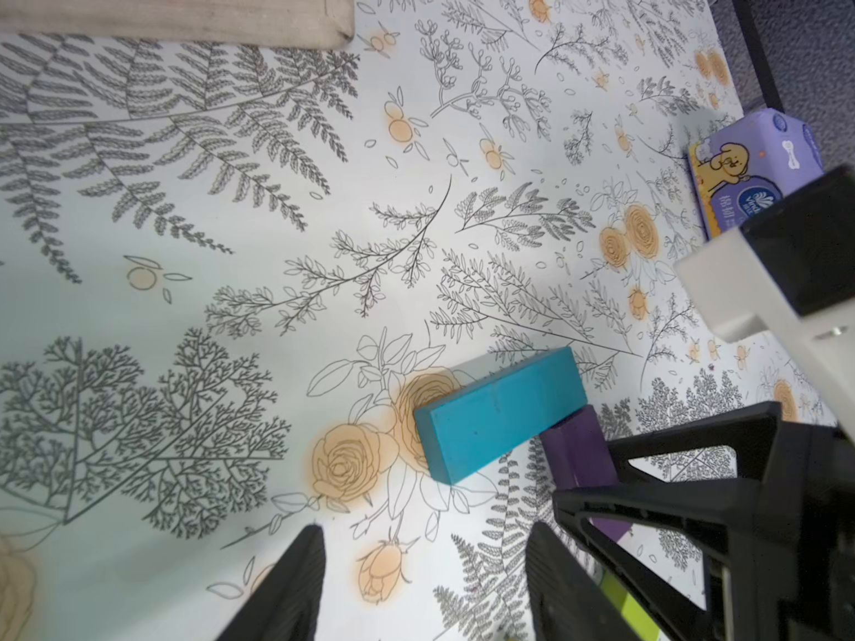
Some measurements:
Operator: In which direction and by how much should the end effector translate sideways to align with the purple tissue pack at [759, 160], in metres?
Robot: It comes to 0.256 m to the right.
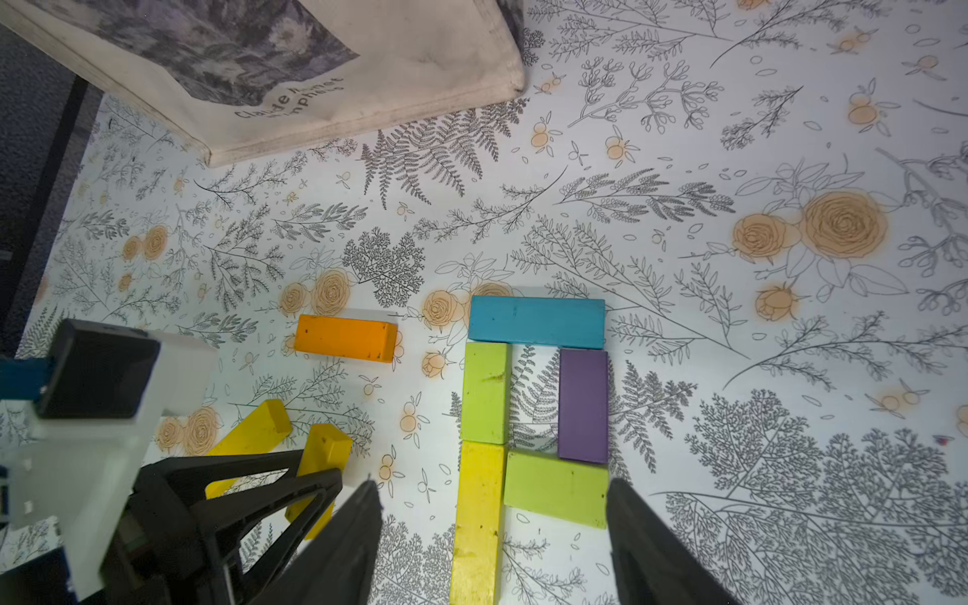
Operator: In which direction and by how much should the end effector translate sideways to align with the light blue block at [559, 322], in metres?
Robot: It comes to 0.044 m to the right.
